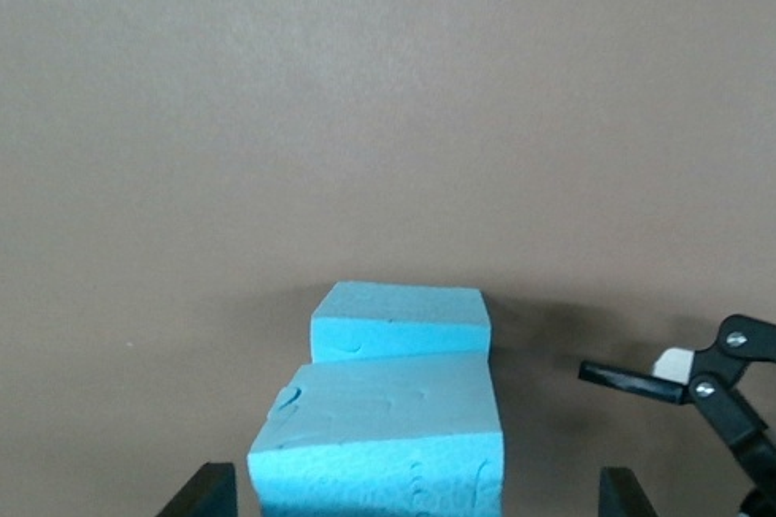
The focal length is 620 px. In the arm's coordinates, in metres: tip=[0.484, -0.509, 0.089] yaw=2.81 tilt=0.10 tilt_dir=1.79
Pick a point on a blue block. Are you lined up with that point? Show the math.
Blue block: at (378, 454)
Going straight down, the gripper lands at: (420, 480)
Error right in the picture ~ -0.008 m
Error up in the picture ~ 0.024 m
Picture right, in the arm's axes = (cos(yaw), sin(yaw)) = (cos(2.81), sin(2.81)) = (-0.946, 0.326)
Picture up, in the arm's axes = (-sin(yaw), cos(yaw)) = (-0.326, -0.946)
Move = error right * picture right + error up * picture up = -0.008 * (-0.946, 0.326) + 0.024 * (-0.326, -0.946) = (0.000, -0.025) m
New position = tip + move = (0.484, -0.509) + (0.000, -0.025) = (0.484, -0.534) m
Distance to move = sqrt(0.000**2 + (-0.025)**2) = 0.025 m
Lined up (within 0.02 m)? 0.025 >= 0.02, so no
